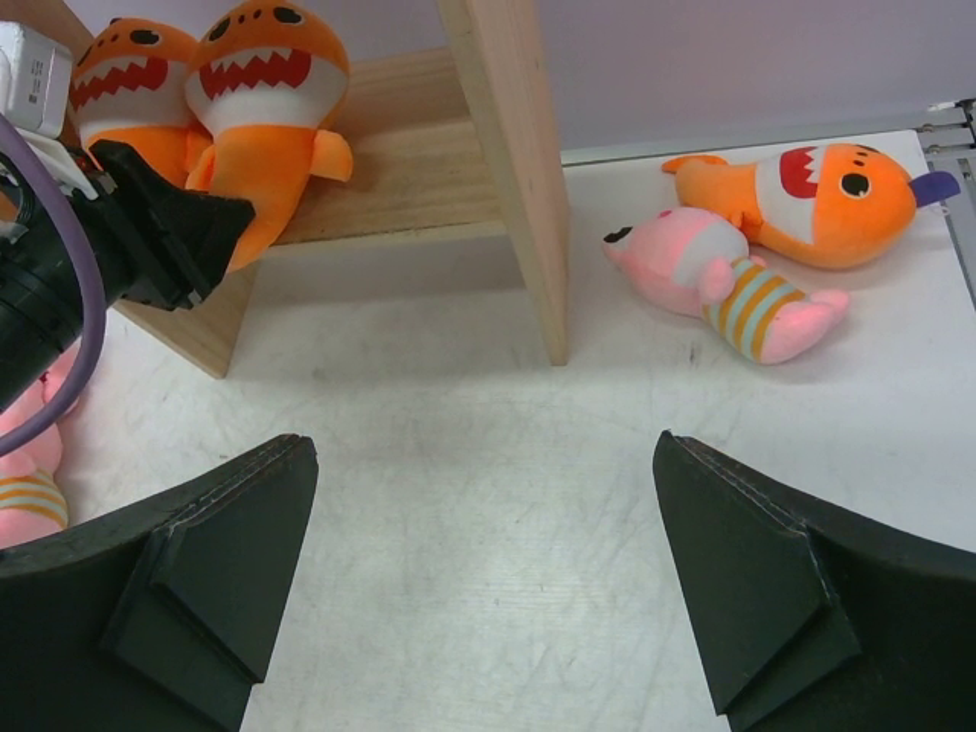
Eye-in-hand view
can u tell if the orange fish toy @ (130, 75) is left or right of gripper Should be left.
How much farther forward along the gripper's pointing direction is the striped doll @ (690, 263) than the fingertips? The striped doll @ (690, 263): 306 millimeters.
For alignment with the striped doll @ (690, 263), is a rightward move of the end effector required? yep
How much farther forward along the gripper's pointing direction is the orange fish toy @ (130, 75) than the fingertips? The orange fish toy @ (130, 75): 361 millimeters.
